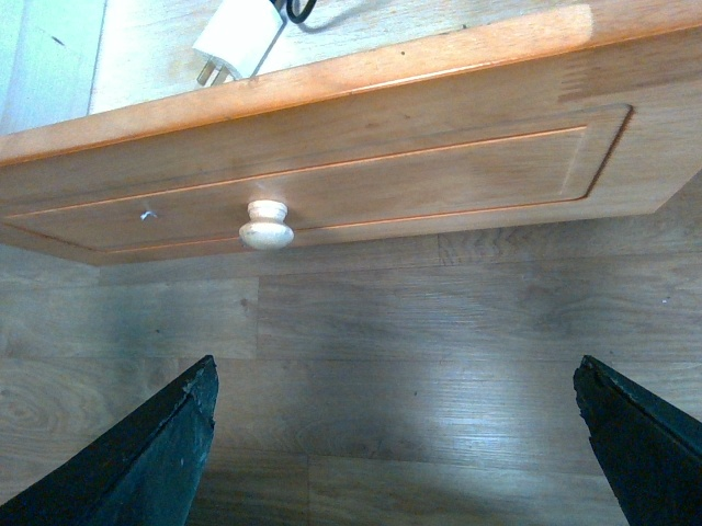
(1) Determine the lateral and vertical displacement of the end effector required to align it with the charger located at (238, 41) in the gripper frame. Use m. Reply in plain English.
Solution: The sideways and vertical offset from the gripper's axis to the charger located at (238, 41) is 0.081 m left and 0.057 m up.
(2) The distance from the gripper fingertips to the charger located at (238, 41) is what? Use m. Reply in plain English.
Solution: The gap between the jaw tips and the charger located at (238, 41) is about 0.254 m.
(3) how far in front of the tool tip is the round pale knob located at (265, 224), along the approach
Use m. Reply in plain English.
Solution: In the pointing direction, the distance still to close between the jaws and the round pale knob located at (265, 224) is 0.104 m.
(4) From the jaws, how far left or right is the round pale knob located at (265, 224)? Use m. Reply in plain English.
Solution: Measured sideways from the fingers, the position of the round pale knob located at (265, 224) is 0.047 m left.
